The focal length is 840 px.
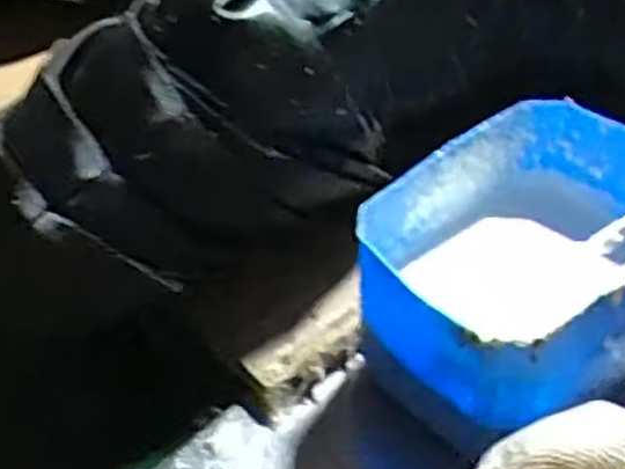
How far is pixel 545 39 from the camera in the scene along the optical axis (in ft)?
1.96

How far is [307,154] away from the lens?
1.623ft

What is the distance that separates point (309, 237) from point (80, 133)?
158 mm

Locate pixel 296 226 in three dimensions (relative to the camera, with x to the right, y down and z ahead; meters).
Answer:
(-0.010, -0.005, 0.528)

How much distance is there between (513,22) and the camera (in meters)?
0.57

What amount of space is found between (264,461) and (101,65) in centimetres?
24.5

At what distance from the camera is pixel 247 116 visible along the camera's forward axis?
1.519 ft

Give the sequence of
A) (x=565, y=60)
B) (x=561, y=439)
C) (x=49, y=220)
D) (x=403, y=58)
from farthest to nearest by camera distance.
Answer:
(x=565, y=60) → (x=403, y=58) → (x=49, y=220) → (x=561, y=439)

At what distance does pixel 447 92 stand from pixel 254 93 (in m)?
0.16

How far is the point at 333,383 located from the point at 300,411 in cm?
3.2

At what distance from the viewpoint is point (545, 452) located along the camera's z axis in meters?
0.33

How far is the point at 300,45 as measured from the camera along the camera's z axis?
1.574ft

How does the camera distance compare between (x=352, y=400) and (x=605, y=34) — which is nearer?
(x=352, y=400)

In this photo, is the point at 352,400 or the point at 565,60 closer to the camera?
the point at 352,400

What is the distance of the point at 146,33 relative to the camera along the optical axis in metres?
0.46

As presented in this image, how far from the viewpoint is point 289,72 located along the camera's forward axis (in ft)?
1.56

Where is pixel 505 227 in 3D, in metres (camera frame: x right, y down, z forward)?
(0.128, -0.005, 0.550)

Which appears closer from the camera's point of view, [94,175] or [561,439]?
[561,439]

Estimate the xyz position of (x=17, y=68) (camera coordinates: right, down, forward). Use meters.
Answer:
(-0.258, -0.145, 0.747)

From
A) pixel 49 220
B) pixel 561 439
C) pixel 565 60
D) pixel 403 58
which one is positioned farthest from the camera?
pixel 565 60

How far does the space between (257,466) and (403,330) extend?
0.419 feet

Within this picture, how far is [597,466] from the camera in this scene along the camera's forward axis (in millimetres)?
327

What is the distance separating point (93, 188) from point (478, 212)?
0.25m
